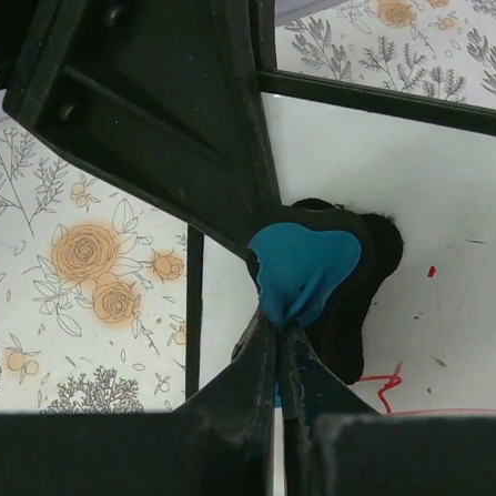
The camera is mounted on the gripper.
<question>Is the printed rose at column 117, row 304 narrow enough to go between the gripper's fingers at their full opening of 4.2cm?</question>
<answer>Yep.</answer>
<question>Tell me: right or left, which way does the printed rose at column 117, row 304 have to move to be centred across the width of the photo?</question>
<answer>Right.</answer>
